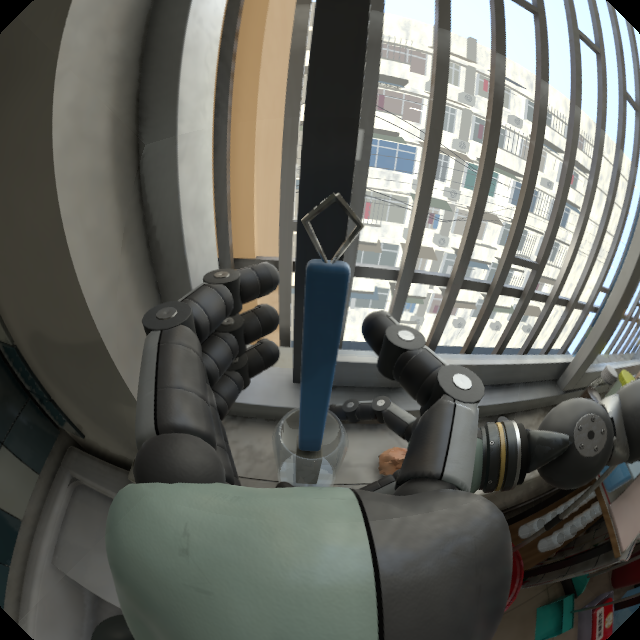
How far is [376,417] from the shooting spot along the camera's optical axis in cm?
25.2

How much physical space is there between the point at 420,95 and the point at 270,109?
1292.9 cm

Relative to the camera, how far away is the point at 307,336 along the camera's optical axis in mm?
145

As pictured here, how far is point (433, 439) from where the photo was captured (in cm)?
6.7

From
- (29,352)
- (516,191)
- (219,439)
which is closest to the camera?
(219,439)

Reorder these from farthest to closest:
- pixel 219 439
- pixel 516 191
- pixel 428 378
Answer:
pixel 516 191, pixel 428 378, pixel 219 439

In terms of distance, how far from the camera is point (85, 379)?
0.176 metres

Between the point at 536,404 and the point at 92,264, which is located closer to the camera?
the point at 92,264

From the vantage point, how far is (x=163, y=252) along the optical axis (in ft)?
0.655

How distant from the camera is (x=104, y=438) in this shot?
260 mm

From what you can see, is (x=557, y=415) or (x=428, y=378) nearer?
(x=428, y=378)

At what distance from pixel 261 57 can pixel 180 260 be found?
34.0 centimetres

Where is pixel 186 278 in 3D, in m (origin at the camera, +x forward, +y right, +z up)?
(0.216, -0.124, 0.038)

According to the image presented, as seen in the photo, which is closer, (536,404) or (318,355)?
(318,355)

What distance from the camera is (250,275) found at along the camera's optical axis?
10.7cm

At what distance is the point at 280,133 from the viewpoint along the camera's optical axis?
499mm

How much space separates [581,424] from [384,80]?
12156mm

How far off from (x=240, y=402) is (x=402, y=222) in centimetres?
1282.7

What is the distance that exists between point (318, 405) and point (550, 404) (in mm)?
525

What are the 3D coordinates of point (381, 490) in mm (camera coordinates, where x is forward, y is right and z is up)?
(150, 43, -119)

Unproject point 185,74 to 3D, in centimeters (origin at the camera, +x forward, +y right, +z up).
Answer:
(11.7, -10.6, 19.3)

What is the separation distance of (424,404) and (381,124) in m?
11.268

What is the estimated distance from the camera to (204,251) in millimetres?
242
